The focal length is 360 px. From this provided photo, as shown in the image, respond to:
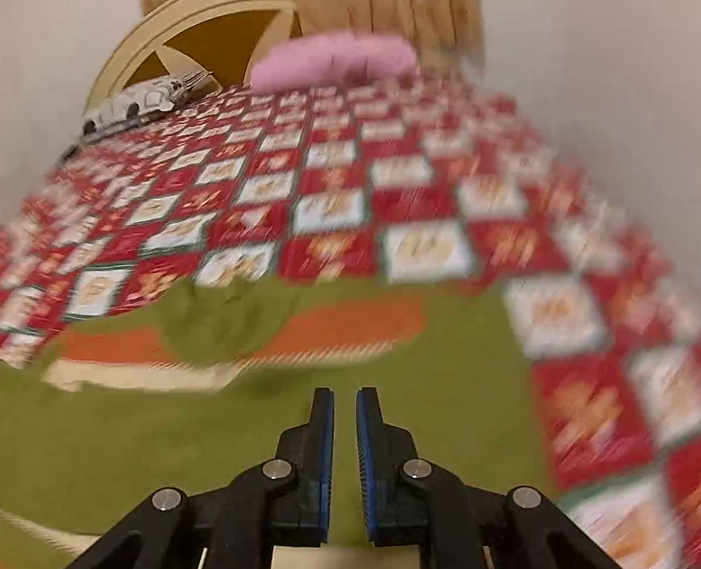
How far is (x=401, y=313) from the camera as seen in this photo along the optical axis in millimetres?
256

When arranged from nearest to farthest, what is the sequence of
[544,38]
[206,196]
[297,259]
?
1. [297,259]
2. [206,196]
3. [544,38]

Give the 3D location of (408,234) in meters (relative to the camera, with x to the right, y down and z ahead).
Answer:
(0.057, -0.048, 0.342)

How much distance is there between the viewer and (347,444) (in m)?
0.18

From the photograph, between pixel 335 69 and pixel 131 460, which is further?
pixel 335 69

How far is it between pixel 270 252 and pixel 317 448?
0.28 metres

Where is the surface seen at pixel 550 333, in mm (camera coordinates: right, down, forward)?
(149, 35, 235)

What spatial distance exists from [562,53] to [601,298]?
170.5 centimetres

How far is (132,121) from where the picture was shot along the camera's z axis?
1.06m

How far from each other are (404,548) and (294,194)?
399 millimetres

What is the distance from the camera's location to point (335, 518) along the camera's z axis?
0.15 m

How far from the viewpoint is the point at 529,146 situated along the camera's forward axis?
54.2 centimetres

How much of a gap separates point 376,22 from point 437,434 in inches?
59.67

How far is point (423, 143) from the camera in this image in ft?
1.74

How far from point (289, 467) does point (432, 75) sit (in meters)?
1.31

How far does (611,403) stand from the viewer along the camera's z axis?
0.601 ft

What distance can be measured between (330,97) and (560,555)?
3.209 ft

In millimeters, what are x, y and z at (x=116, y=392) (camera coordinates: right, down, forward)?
(-178, 80, 220)

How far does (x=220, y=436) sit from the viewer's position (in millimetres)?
195

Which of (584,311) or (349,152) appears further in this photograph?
(349,152)

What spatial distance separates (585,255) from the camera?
0.991 feet

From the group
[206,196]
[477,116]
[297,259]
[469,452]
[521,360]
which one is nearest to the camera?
[469,452]

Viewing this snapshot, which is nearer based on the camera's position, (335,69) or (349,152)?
(349,152)
